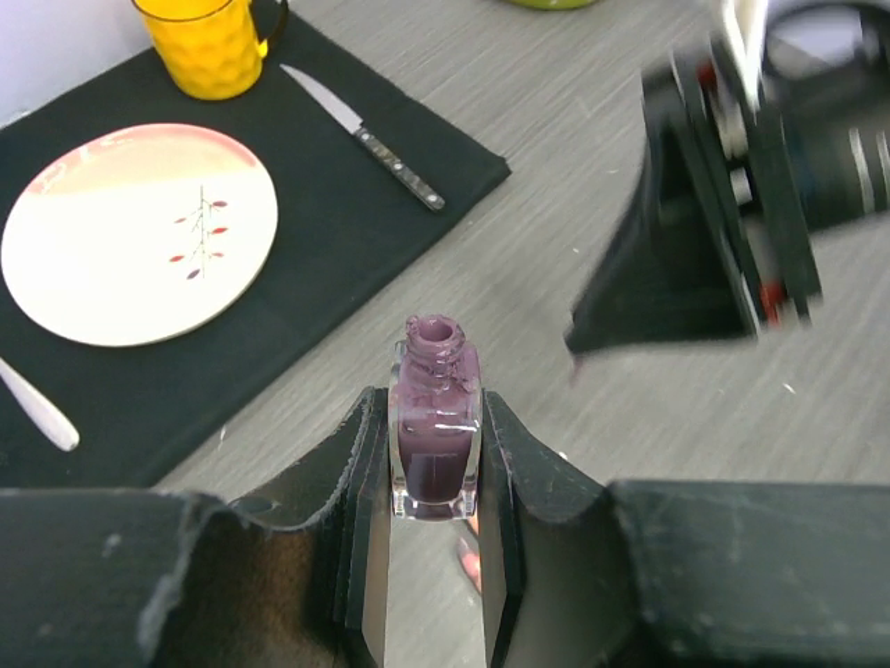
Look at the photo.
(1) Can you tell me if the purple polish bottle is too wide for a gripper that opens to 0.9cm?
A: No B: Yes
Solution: B
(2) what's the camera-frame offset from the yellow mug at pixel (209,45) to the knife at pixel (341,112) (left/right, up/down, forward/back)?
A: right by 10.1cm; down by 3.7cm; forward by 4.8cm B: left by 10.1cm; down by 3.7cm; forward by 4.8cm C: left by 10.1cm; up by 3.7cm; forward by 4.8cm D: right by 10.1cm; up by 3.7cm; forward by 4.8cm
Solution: A
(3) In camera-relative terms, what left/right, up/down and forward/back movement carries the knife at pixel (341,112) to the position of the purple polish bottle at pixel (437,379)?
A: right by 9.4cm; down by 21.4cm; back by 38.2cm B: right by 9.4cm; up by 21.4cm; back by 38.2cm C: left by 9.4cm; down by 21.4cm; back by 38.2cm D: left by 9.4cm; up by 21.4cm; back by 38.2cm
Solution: A
